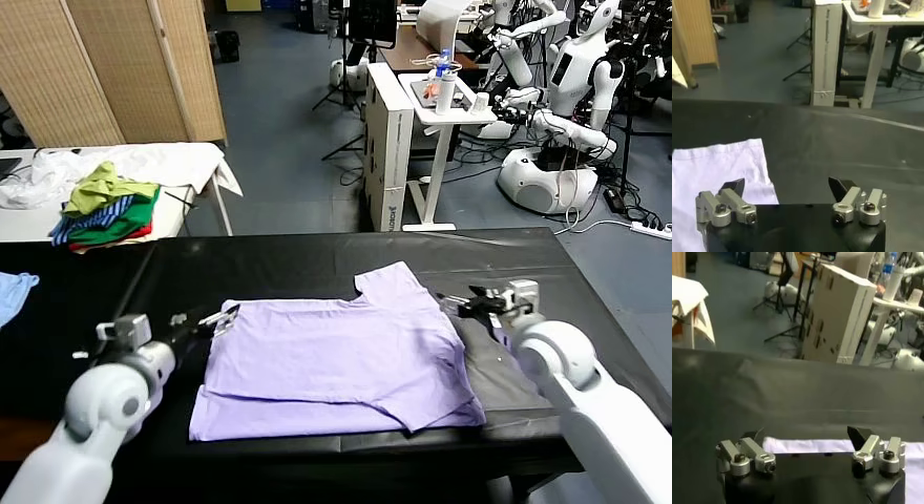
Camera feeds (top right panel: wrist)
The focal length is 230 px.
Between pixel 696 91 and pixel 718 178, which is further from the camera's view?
pixel 696 91

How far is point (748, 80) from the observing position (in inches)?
93.84

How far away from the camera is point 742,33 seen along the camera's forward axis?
3817mm

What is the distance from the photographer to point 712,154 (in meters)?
0.366

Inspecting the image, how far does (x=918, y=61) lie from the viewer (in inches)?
93.17

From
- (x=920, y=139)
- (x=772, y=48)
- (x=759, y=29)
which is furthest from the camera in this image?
(x=759, y=29)

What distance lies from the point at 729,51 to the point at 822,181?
10.435 ft

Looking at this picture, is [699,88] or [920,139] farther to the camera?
[699,88]

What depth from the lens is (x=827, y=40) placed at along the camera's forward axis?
1073mm

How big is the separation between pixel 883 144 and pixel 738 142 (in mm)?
249

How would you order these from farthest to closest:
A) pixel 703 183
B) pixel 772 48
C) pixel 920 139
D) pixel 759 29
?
1. pixel 759 29
2. pixel 772 48
3. pixel 920 139
4. pixel 703 183

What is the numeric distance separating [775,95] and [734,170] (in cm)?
183.8

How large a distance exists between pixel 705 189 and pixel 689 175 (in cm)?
4.3

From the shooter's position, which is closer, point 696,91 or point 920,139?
point 920,139

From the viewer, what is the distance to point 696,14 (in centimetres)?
217.9

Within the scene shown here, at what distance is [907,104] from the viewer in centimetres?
200.5

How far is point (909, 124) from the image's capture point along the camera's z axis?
0.439 m

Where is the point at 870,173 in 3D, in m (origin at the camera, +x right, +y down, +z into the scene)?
(0.107, 0.071, 0.344)

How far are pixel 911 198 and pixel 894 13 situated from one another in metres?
1.089

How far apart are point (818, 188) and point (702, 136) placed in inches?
9.12

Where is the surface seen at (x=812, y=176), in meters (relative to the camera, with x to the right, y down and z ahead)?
(0.020, 0.075, 0.337)

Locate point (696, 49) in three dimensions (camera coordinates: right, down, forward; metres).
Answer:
(-1.124, -0.850, 2.397)

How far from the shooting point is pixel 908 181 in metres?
0.334
